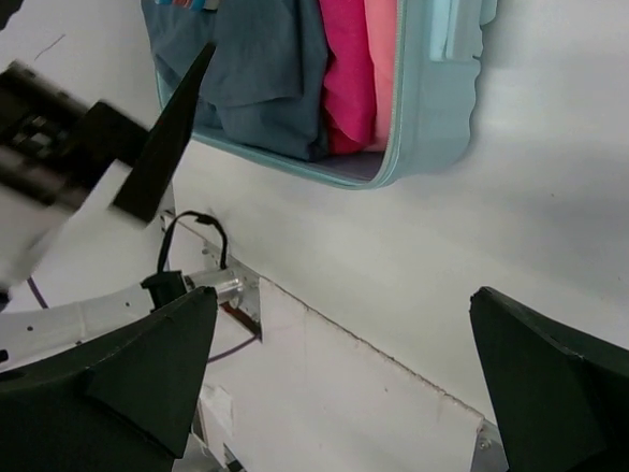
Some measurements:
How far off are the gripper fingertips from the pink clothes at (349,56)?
About 22.3 centimeters.
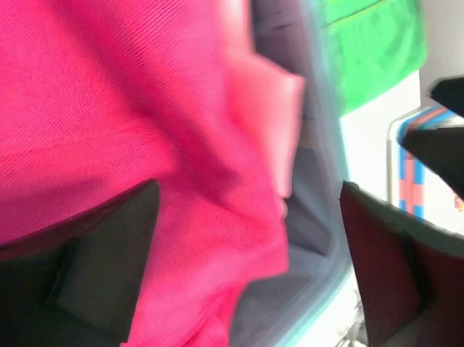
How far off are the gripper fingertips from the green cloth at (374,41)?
About 33.8 centimeters.
